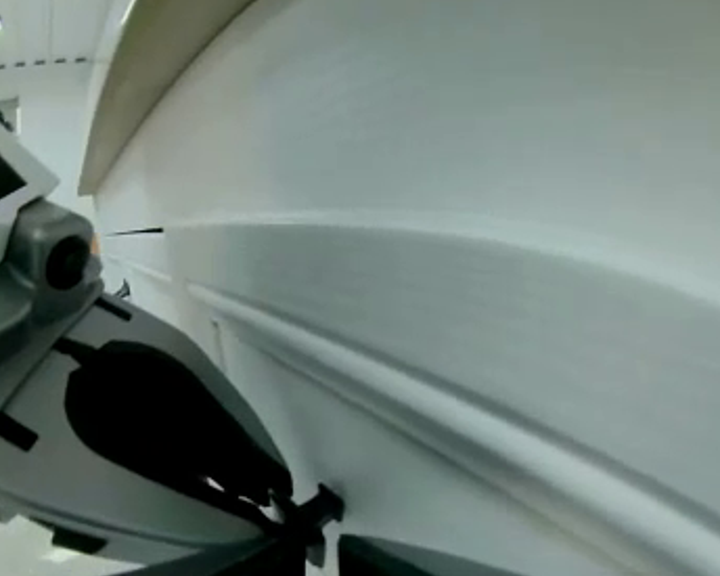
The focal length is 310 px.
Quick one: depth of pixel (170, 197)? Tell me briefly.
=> Roughly 182 mm from the viewpoint.
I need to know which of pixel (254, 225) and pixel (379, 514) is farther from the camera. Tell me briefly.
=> Probably pixel (254, 225).
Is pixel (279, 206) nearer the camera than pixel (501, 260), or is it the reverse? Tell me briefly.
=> Pixel (501, 260) is nearer the lens.
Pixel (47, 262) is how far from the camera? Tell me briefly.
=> I'd say 73 mm.
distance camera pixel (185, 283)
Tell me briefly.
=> 180 mm from the camera.
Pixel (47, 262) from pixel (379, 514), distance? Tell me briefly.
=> Straight line: 132 mm.
